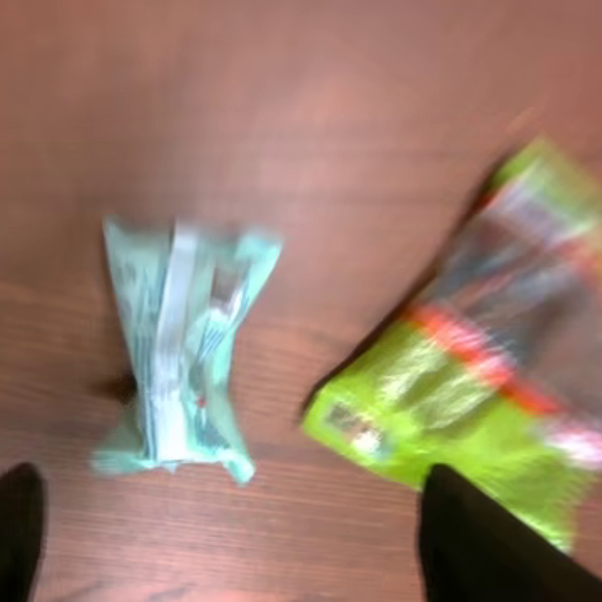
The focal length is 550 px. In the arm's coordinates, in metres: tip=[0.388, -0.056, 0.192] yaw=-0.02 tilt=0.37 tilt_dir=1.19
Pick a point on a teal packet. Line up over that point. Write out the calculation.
Teal packet: at (181, 341)
Where the gripper would land: (176, 336)
Offset right in the picture ~ 0.002 m
Offset up in the picture ~ -0.003 m
Picture right, in the arm's axes = (cos(yaw), sin(yaw)) = (cos(-0.02), sin(-0.02)) = (1.000, -0.020)
Picture up, in the arm's axes = (-sin(yaw), cos(yaw)) = (0.020, 1.000)
Move = offset right * picture right + offset up * picture up = 0.002 * (1.000, -0.020) + (-0.003) * (0.020, 1.000) = (0.002, -0.003) m
New position = tip + move = (0.388, -0.056) + (0.002, -0.003) = (0.390, -0.059) m
Length of the move = sqrt(0.002**2 + (-0.003)**2) = 0.004 m
Lined up already (within 0.02 m)? 0.004 < 0.02, so yes
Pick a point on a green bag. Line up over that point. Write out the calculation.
Green bag: at (490, 350)
Where the gripper would land: (176, 336)
Offset right in the picture ~ 0.159 m
Offset up in the picture ~ -0.011 m
Picture right, in the arm's axes = (cos(yaw), sin(yaw)) = (cos(-0.02), sin(-0.02)) = (1.000, -0.020)
Picture up, in the arm's axes = (-sin(yaw), cos(yaw)) = (0.020, 1.000)
Move = offset right * picture right + offset up * picture up = 0.159 * (1.000, -0.020) + (-0.011) * (0.020, 1.000) = (0.159, -0.014) m
New position = tip + move = (0.388, -0.056) + (0.159, -0.014) = (0.547, -0.070) m
Length of the move = sqrt(0.159**2 + (-0.014)**2) = 0.160 m
Lined up already (within 0.02 m)? 0.160 >= 0.02, so no
